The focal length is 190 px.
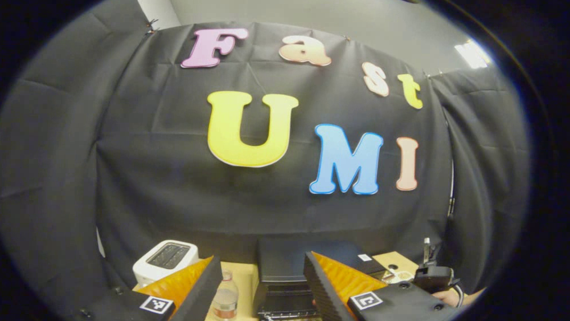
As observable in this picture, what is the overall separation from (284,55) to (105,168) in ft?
3.248

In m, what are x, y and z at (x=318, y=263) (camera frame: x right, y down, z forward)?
(0.028, 0.087, 0.116)

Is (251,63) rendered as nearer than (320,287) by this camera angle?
No

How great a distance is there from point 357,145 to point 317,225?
428 millimetres

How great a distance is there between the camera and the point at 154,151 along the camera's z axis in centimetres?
57.2

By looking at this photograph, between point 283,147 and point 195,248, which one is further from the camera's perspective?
point 283,147

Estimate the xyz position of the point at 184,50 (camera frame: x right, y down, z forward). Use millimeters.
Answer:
(-454, -635, 635)

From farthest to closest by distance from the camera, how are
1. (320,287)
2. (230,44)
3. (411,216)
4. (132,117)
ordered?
(411,216), (230,44), (132,117), (320,287)

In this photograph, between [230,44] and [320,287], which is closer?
[320,287]

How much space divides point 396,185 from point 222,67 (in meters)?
1.025

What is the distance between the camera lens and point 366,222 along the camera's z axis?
0.746 meters

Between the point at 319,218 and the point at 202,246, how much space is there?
1.638 feet

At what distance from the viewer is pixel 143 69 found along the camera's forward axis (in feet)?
1.841

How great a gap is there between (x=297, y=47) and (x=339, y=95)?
1.110 feet

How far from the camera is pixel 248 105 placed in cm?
68.8

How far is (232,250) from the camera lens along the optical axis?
0.627 metres

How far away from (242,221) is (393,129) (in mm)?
876

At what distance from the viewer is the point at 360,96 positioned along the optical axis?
0.784m

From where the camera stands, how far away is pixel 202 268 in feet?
0.332

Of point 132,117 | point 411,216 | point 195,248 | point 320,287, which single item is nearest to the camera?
point 320,287

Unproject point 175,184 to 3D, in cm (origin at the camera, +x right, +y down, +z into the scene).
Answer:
(-40.9, 9.6, 59.1)

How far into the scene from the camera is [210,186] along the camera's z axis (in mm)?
623

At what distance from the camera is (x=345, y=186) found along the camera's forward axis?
748 millimetres
